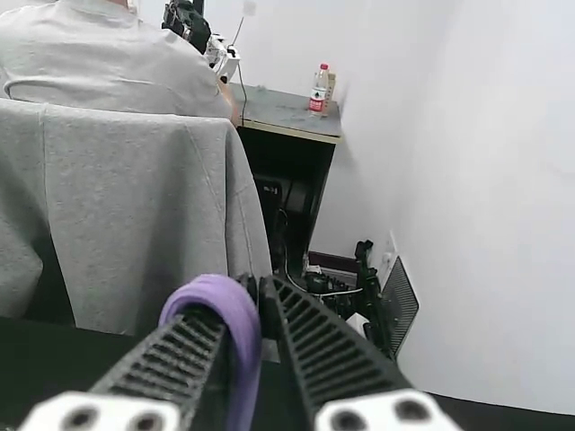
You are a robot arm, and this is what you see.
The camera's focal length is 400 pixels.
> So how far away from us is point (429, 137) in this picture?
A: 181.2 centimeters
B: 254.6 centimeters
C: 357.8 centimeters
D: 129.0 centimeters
D
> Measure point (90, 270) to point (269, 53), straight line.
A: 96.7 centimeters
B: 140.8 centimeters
B
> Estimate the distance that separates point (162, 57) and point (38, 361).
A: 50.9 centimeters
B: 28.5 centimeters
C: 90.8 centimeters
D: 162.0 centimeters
A
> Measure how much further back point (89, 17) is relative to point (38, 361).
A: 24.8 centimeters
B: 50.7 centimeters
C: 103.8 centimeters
A
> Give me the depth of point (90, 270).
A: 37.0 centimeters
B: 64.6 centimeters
B
